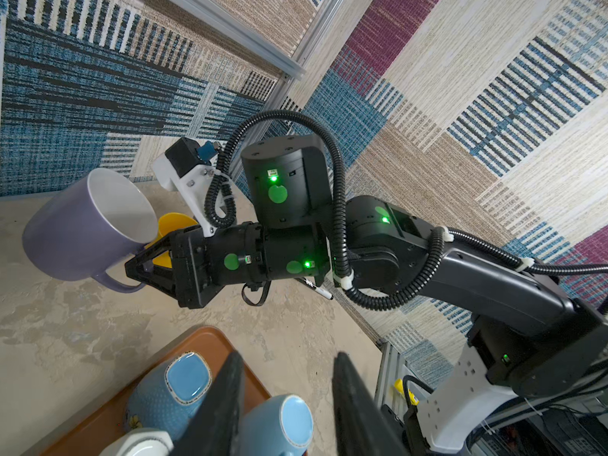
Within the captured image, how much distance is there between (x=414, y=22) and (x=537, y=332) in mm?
637

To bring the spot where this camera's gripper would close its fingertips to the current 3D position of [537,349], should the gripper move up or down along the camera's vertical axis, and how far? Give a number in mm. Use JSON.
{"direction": "down", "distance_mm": 72}

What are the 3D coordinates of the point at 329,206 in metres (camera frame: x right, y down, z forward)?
(0.021, -0.017, 0.217)

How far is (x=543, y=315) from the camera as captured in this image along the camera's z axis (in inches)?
10.45

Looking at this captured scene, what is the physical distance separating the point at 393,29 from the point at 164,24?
0.511m

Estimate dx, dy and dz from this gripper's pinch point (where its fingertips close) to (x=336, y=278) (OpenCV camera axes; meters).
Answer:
(0.031, -0.008, 0.126)

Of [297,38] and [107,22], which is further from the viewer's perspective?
[297,38]

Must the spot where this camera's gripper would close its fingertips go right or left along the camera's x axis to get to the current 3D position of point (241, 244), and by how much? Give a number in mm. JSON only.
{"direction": "left", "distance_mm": 56}

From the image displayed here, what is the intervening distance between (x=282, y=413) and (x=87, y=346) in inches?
10.74

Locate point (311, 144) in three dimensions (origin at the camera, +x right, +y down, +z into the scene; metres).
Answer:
(0.005, -0.062, 0.200)

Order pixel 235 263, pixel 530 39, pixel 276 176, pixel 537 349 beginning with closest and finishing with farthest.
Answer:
pixel 276 176 → pixel 235 263 → pixel 537 349 → pixel 530 39

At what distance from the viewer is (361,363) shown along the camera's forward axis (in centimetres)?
66.7

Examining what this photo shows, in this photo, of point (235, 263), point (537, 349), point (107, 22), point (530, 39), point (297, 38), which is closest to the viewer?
point (235, 263)

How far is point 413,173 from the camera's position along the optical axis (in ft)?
2.198

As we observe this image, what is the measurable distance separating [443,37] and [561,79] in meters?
0.243

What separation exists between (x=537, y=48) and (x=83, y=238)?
0.819 meters

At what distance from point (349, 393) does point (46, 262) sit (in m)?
0.303

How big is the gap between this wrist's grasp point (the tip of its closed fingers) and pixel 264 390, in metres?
0.416

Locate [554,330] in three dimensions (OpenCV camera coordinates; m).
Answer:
(0.256, 0.098, 0.273)

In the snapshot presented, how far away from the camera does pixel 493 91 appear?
56.7 centimetres

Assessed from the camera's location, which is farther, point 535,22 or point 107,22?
point 535,22

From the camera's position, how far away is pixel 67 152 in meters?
0.437

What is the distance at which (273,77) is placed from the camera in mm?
713

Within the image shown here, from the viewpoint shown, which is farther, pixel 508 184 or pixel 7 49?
pixel 508 184

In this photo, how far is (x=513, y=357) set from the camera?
0.300 m

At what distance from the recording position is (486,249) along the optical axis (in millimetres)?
266

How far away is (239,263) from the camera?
0.785 feet
